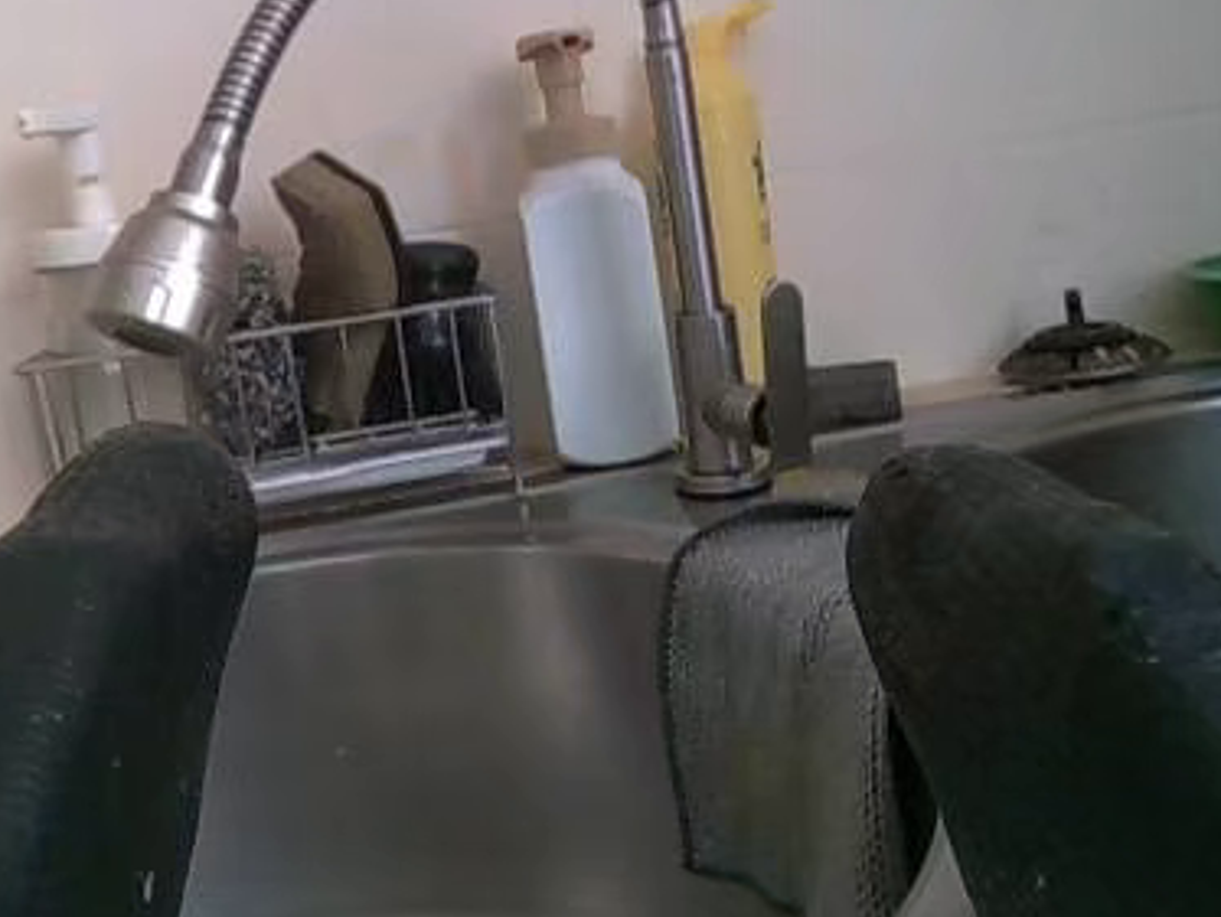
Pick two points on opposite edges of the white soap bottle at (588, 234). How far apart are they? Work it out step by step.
Real size ≈ 18.5 cm
Edge pixels: (558, 30), (622, 463)
Size in the image = sqrt((622 - 558)^2 + (463 - 30)^2) = 438 px
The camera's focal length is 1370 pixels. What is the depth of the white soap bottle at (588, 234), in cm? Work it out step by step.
Distance from the camera = focal length * real size / size in the image = 1370 * 18.5 / 438 = 57.9 cm
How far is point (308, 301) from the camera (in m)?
0.560
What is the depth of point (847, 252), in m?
0.652
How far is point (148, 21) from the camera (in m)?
0.593
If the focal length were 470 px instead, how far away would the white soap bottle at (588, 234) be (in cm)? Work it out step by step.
Distance from the camera = focal length * real size / size in the image = 470 * 18.5 / 438 = 19.9 cm
